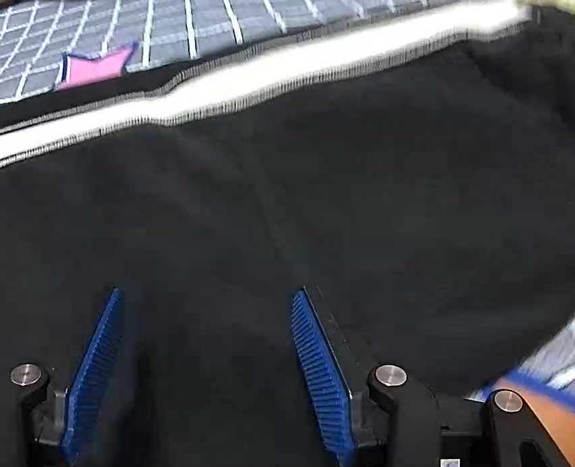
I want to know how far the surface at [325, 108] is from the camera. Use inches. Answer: 9.1
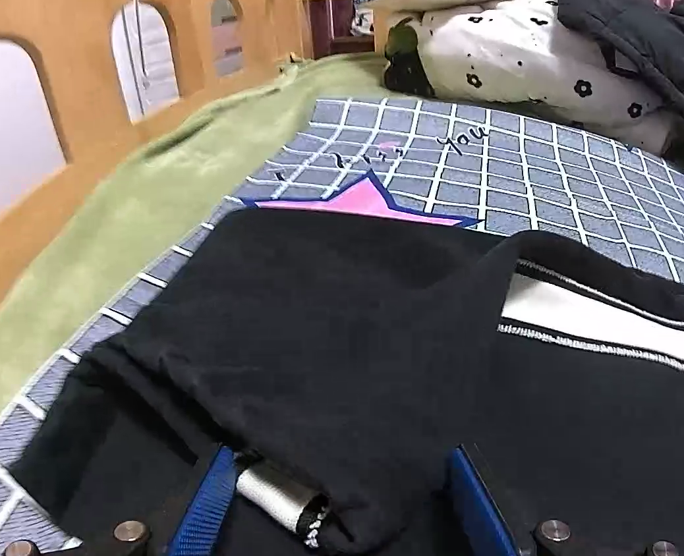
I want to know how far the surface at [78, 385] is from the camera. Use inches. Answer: 5.9
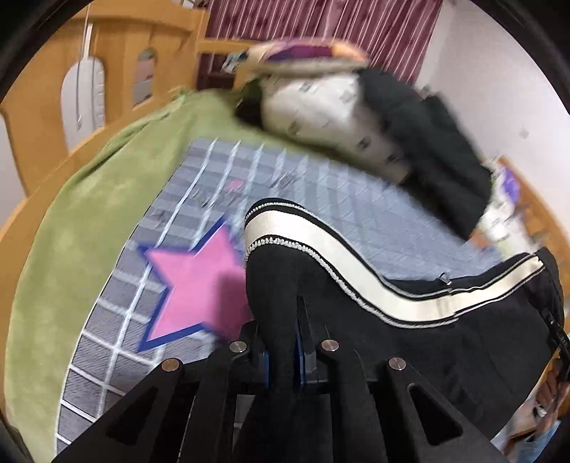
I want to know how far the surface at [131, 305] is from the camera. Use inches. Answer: 6.9
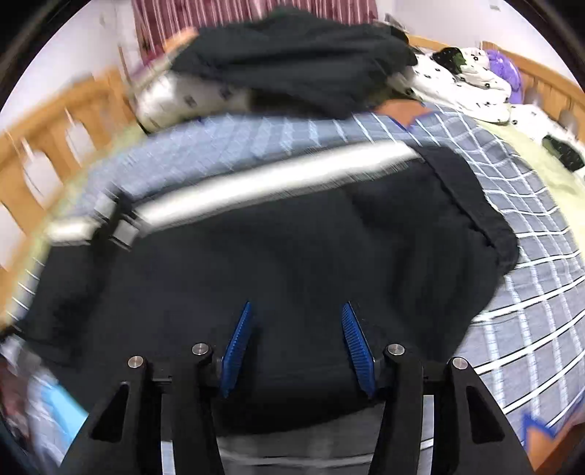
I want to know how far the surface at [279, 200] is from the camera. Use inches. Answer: 7.4
